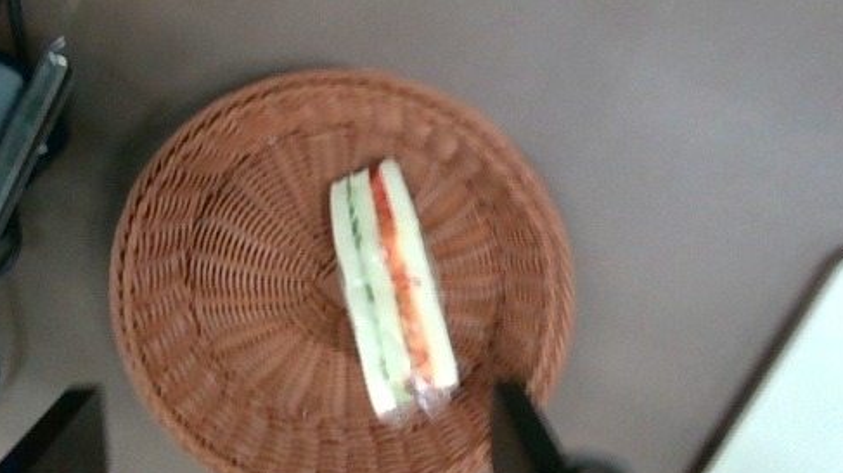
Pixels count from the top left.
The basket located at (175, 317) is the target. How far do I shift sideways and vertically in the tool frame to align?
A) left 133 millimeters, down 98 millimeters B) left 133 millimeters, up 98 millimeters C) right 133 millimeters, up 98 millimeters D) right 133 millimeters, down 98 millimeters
A) left 133 millimeters, down 98 millimeters

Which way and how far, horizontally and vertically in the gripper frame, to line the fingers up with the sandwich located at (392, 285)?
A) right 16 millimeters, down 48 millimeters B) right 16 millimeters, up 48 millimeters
A) right 16 millimeters, down 48 millimeters

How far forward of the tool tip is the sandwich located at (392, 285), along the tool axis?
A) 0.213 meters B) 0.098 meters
A) 0.213 meters

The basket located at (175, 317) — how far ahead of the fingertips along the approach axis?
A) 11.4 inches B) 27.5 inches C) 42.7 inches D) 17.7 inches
A) 11.4 inches

